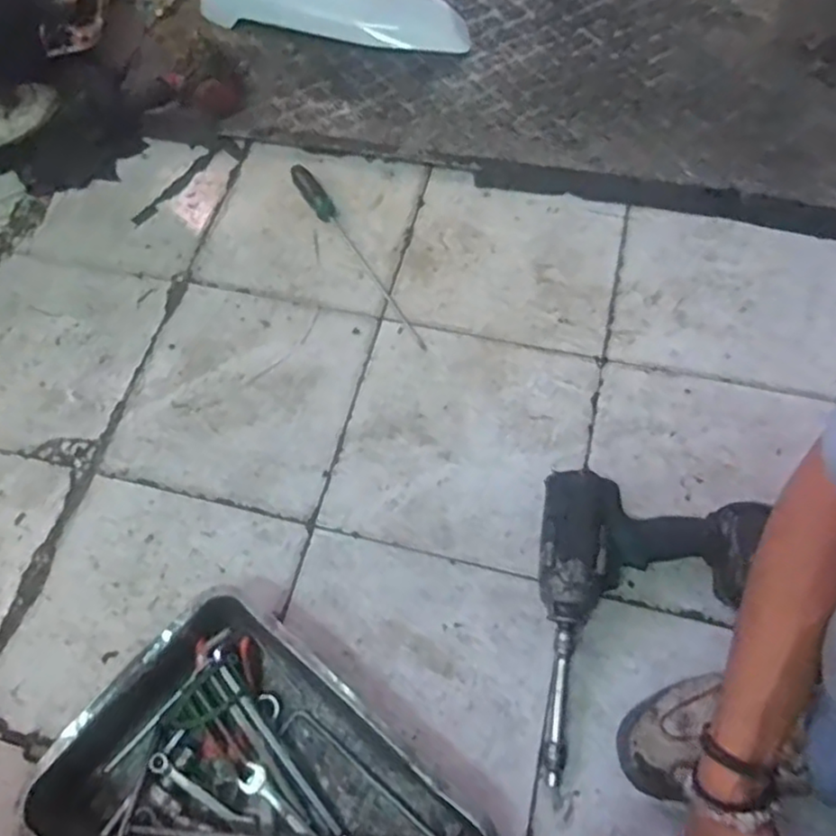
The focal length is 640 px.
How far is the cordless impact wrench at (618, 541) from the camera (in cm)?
65.7
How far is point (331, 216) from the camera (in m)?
0.900
